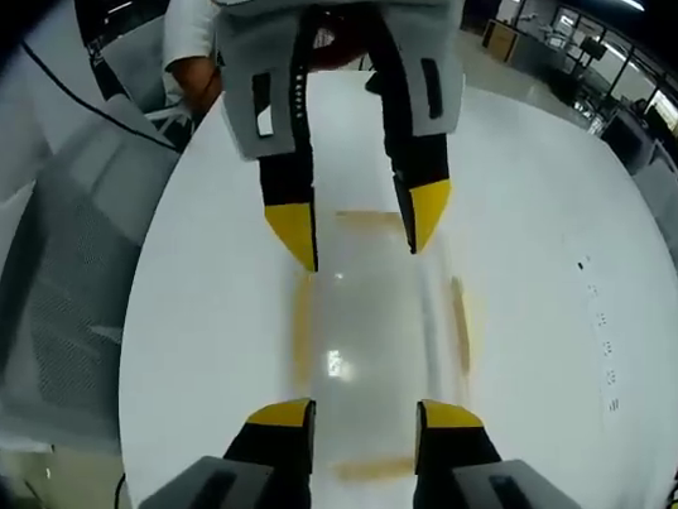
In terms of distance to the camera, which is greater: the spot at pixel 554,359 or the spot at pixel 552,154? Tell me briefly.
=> The spot at pixel 552,154 is further.
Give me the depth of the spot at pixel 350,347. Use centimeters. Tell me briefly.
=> Its depth is about 22.1 centimeters.
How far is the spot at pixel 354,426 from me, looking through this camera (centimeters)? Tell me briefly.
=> Approximately 18.7 centimeters.
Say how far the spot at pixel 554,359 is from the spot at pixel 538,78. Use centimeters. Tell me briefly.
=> Around 519.1 centimeters.
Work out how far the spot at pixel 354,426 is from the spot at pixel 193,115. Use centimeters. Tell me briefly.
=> About 80.0 centimeters, straight-line.
